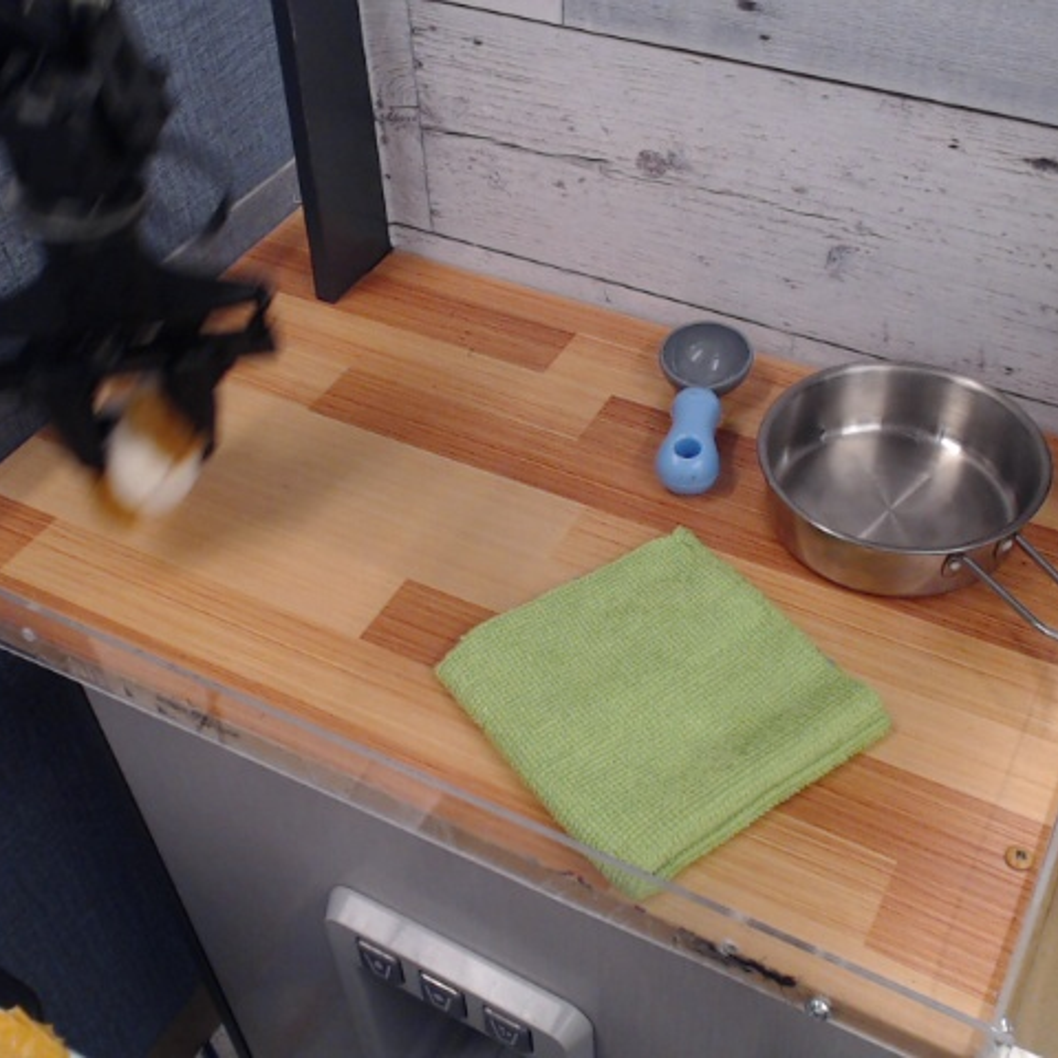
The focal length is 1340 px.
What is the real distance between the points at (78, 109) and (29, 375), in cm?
10.0
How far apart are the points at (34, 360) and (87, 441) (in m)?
0.034
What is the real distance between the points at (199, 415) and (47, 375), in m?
0.051
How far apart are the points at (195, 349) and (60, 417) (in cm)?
5.0
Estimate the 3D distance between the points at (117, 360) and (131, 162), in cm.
7.2
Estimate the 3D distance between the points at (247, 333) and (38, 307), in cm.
6.6
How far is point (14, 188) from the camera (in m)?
0.397
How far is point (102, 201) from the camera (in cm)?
39.0
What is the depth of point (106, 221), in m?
0.390
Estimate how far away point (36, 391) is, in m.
0.433
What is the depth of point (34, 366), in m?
0.433
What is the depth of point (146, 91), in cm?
38.8
